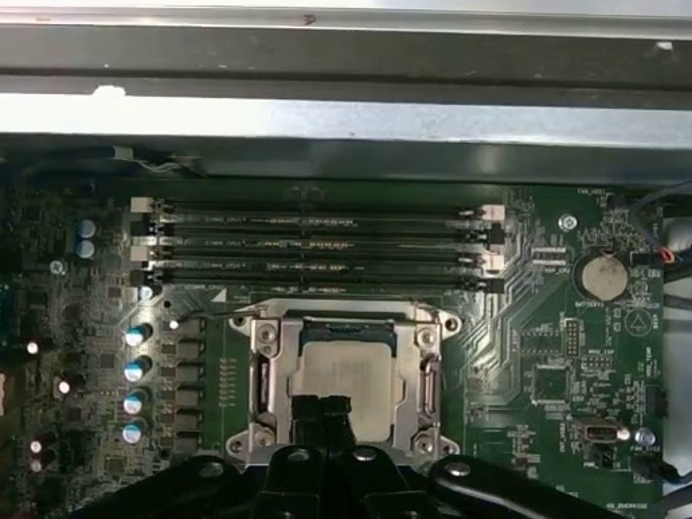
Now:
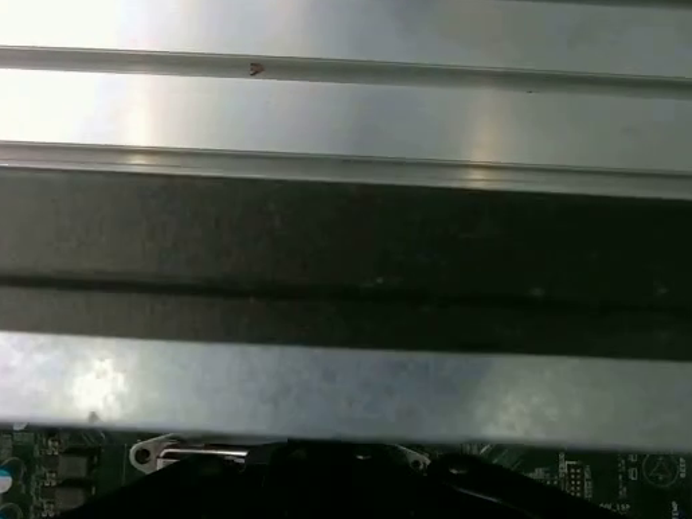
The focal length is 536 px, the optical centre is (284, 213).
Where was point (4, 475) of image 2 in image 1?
[136, 333]
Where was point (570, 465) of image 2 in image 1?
[568, 321]
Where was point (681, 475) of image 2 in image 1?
[654, 326]
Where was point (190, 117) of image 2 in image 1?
hidden
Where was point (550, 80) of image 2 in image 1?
[554, 21]
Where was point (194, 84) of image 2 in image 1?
hidden
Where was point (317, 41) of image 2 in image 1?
out of view
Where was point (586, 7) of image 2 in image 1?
out of view
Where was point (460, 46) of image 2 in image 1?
out of view
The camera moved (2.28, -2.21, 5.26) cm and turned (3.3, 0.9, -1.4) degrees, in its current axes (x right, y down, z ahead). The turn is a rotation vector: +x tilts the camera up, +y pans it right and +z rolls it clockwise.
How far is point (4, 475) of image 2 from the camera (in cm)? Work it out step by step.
Match in image 1: (136, 333)
Lens distortion: small
Corrected for the turn = (136, 333) rotated by (-3.3, -0.9, 1.4) degrees = (121, 363)
Shift in x = 121 - 4 = 117 px
Pixels from centre = 121 - 284 = -163 px
Depth = (focal length * move right - pixels from centre * move ahead) / shift = (536 * 2.28 - (-163) * 5.26) / 117 = (1222.08 - (-857.38)) / 117 = 2079.46 / 117 = 17.8 cm
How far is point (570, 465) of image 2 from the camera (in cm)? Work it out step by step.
Match in image 1: (568, 321)
Lens distortion: small
Corrected for the turn = (568, 321) rotated by (-3.3, -0.9, 1.4) degrees = (558, 359)
Shift in y = 359 - 465 = -106 px
Pixels from centre = 359 - 213 = 146 px
Depth = (focal length * move down - pixels from centre * move ahead) / shift = (536 * (-2.21) - 146 * 5.26) / (-106) = (-1184.56 - 767.96) / (-106) = -1952.52 / (-106) = 18.4 cm
